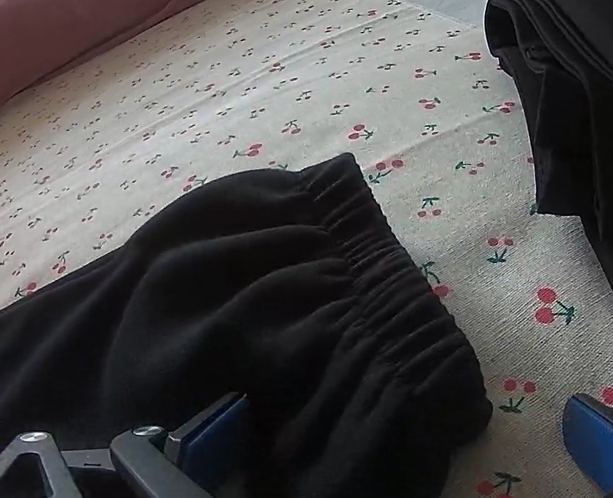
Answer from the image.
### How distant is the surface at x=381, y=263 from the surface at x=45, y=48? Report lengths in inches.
26.6 inches

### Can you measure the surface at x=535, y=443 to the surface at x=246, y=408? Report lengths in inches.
3.1 inches

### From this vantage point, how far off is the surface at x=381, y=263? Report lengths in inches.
5.9 inches

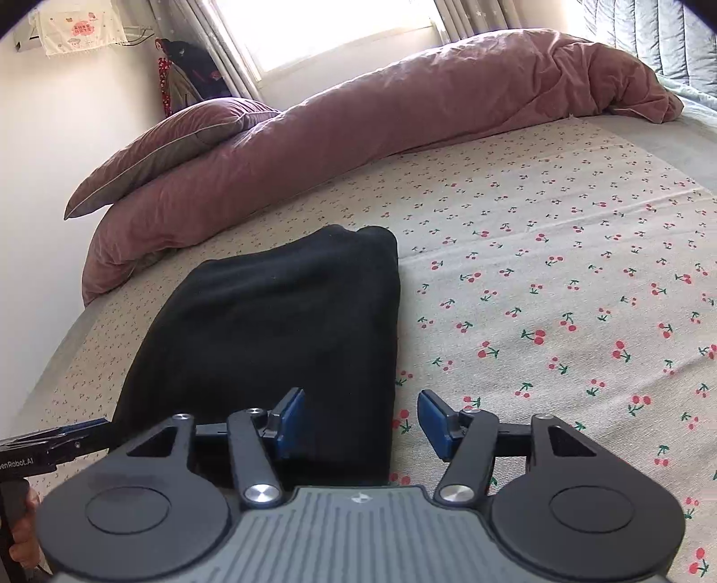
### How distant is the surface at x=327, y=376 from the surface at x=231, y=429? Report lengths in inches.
4.3 inches

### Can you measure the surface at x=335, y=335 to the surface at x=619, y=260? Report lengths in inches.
9.6 inches

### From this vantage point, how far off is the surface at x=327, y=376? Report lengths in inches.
7.7 inches

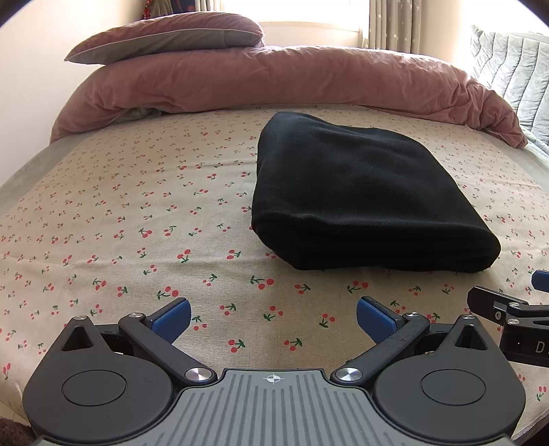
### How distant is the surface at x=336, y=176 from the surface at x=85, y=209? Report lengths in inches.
12.9 inches

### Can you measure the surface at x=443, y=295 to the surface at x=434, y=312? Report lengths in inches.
0.8 inches

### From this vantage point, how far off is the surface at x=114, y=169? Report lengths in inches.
15.2 inches

